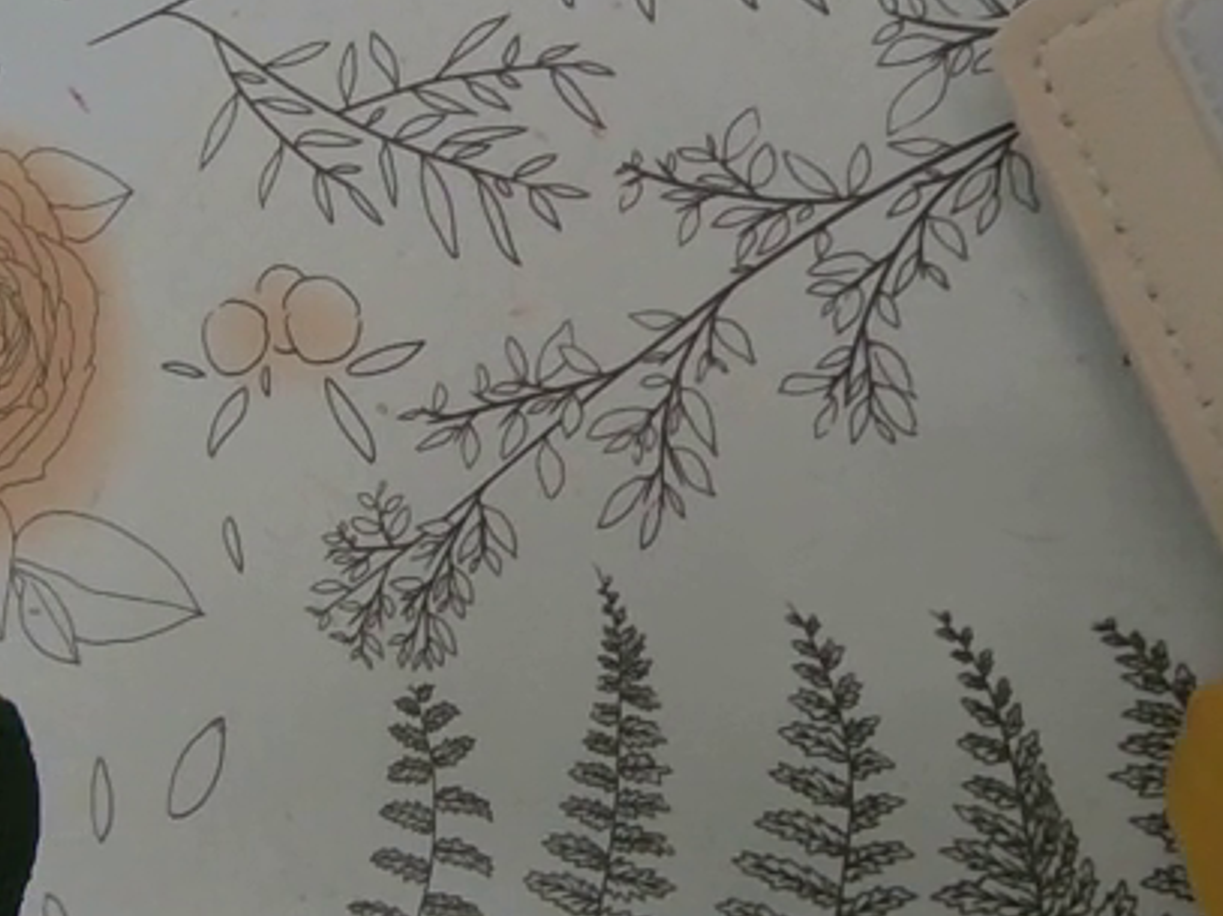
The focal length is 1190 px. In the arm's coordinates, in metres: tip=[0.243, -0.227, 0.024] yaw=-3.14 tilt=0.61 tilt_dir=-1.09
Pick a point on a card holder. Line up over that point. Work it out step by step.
Card holder: at (1218, 277)
Going straight down, the gripper lands at: (655, 696)
Offset right in the picture ~ 0.048 m
Offset up in the picture ~ 0.036 m
Picture right, in the arm's axes = (cos(yaw), sin(yaw)) = (cos(-3.14), sin(-3.14)) = (-1.000, -0.002)
Picture up, in the arm's axes = (-sin(yaw), cos(yaw)) = (0.002, -1.000)
Move = offset right * picture right + offset up * picture up = 0.048 * (-1.000, -0.002) + 0.036 * (0.002, -1.000) = (-0.048, -0.036) m
New position = tip + move = (0.243, -0.227) + (-0.048, -0.036) = (0.195, -0.263) m
Distance to move = sqrt((-0.048)**2 + (-0.036)**2) = 0.060 m
Lined up to begin with (within 0.02 m)? 0.060 >= 0.02, so no
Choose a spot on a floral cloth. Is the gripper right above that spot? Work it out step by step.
Floral cloth: at (374, 34)
Going straight down, the gripper lands at: (655, 696)
Offset right in the picture ~ -0.028 m
Offset up in the picture ~ 0.066 m
Picture right, in the arm's axes = (cos(yaw), sin(yaw)) = (cos(-3.14), sin(-3.14)) = (-1.000, -0.002)
Picture up, in the arm's axes = (-sin(yaw), cos(yaw)) = (0.002, -1.000)
Move = offset right * picture right + offset up * picture up = -0.028 * (-1.000, -0.002) + 0.066 * (0.002, -1.000) = (0.028, -0.066) m
New position = tip + move = (0.243, -0.227) + (0.028, -0.066) = (0.271, -0.293) m
Distance to move = sqrt(0.028**2 + (-0.066)**2) = 0.072 m
Lined up (within 0.02 m)? 0.072 >= 0.02, so no
